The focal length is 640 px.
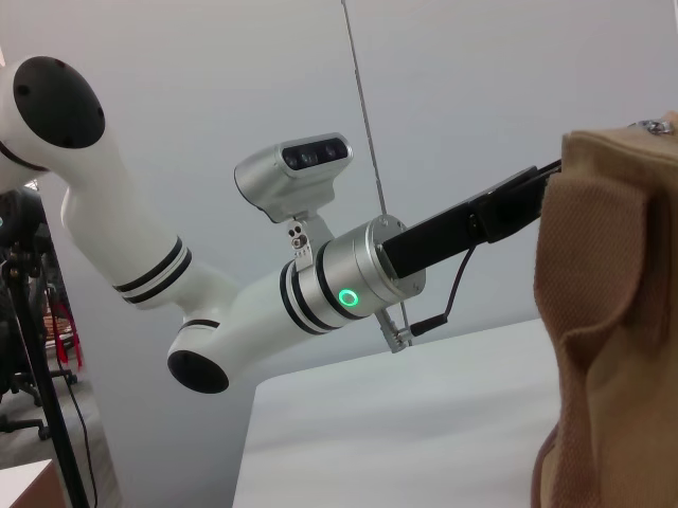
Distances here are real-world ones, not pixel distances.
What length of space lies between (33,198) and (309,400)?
101.5cm

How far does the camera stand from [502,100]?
789mm

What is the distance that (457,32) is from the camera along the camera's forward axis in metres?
0.774

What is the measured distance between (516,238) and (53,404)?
1.142 m

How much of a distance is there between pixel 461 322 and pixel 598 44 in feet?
1.241

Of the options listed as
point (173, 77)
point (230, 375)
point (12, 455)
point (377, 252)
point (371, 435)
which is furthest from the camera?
point (12, 455)

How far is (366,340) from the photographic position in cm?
81.8

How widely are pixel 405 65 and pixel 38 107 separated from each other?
46.0 cm

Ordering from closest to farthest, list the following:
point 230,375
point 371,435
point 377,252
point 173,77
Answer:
point 377,252 < point 230,375 < point 371,435 < point 173,77

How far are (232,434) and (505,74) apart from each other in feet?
1.847

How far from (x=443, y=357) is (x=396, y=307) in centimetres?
9.3

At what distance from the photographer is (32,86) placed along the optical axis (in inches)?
16.90

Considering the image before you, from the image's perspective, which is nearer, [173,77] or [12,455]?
[173,77]

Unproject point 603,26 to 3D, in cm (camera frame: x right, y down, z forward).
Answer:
(31.1, -27.7, 78.3)

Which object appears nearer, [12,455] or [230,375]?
[230,375]

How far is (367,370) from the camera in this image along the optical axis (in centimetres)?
76.7

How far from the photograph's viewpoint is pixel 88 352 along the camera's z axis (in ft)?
2.610

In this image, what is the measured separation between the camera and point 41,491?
3.602ft

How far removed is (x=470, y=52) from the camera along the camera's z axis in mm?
779

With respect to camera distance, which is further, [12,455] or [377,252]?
[12,455]

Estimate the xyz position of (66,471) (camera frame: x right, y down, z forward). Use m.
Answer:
(-0.631, 0.488, 1.461)

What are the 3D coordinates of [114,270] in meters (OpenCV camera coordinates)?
(-0.176, 0.011, 0.491)

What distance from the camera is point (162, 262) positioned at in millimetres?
501
